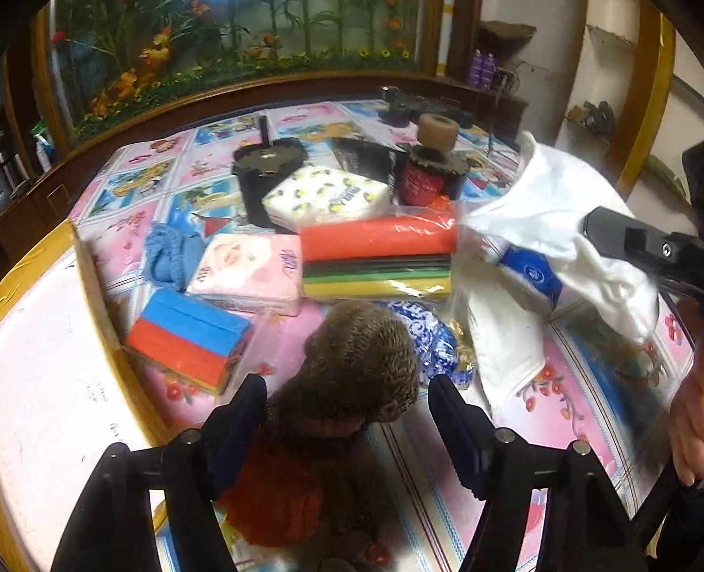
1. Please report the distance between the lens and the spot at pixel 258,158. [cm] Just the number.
20.9
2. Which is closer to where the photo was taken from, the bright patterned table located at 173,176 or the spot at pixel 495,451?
spot at pixel 495,451
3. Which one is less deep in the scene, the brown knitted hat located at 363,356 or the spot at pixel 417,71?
brown knitted hat located at 363,356
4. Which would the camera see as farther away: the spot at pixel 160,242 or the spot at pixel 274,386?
spot at pixel 160,242
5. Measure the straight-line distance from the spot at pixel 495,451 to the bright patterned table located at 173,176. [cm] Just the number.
43.5
